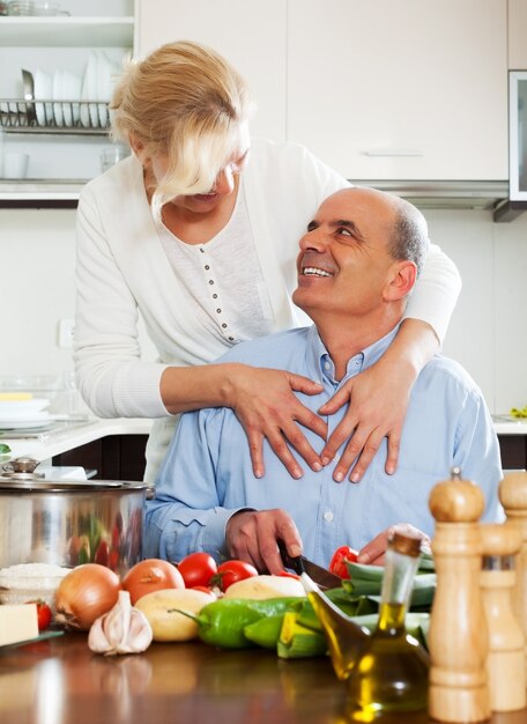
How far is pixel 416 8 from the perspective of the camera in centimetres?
347

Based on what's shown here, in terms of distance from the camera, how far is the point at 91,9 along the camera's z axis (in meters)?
3.89

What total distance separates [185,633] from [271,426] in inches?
30.0

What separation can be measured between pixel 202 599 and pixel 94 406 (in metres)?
0.97

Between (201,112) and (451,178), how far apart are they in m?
1.96

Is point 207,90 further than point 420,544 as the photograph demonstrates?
Yes

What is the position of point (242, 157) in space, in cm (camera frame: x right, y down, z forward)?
(-4, -34, 178)

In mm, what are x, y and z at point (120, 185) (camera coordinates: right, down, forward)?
(-278, -343, 2080)

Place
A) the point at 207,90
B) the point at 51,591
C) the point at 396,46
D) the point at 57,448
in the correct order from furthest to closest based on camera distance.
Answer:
the point at 396,46 → the point at 57,448 → the point at 207,90 → the point at 51,591

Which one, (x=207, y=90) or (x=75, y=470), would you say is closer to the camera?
(x=207, y=90)

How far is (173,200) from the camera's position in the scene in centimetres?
197

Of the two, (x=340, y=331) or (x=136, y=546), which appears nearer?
(x=136, y=546)

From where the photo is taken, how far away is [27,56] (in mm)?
3893

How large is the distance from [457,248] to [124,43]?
1399mm

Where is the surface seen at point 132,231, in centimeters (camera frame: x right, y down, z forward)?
(-25, -25, 204)

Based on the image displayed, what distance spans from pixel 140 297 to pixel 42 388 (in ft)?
5.68

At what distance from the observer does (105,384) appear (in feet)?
6.17

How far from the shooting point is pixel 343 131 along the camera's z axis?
3.48 m

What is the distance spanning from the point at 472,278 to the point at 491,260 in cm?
9

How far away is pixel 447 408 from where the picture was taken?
1798mm

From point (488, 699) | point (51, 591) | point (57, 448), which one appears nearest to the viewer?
point (488, 699)

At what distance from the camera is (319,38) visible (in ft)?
11.4

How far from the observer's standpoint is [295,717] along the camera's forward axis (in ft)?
2.43
